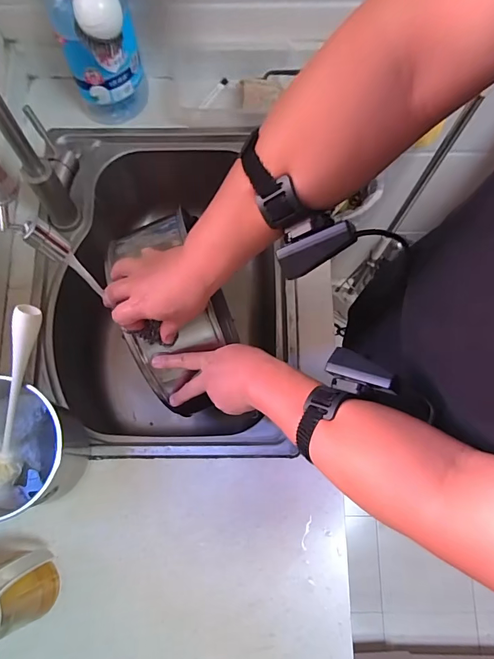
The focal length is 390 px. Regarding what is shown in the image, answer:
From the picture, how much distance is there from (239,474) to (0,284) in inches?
19.57

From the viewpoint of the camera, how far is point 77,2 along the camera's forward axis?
1.882 ft

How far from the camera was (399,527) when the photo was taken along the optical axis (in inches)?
10.77

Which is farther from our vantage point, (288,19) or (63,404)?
(288,19)

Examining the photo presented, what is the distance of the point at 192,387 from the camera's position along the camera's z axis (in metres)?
0.525

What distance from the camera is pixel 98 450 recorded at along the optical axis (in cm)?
55.8

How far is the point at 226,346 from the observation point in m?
0.509

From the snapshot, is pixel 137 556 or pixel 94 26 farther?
pixel 94 26

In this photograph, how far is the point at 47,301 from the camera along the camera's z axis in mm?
647

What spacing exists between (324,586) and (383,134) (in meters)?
0.533

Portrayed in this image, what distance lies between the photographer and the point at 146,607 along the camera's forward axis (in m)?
0.486

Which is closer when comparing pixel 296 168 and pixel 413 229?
pixel 296 168

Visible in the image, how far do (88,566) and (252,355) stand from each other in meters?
0.383

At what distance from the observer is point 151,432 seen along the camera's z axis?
750mm

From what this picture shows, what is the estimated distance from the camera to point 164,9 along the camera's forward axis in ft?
2.463

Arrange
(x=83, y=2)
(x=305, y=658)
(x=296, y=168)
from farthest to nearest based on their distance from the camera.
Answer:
(x=83, y=2) > (x=305, y=658) > (x=296, y=168)

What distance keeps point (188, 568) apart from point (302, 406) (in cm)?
33.0

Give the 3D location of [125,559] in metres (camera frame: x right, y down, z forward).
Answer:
(-0.175, 0.336, 0.503)

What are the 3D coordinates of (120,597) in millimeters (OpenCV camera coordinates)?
(-181, 386, 488)

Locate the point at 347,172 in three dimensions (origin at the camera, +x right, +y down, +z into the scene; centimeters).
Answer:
(7.8, -11.4, 34.0)

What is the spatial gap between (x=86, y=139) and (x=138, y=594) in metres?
0.763

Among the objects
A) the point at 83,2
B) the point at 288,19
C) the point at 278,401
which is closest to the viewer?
the point at 278,401

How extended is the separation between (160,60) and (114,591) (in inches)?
35.21
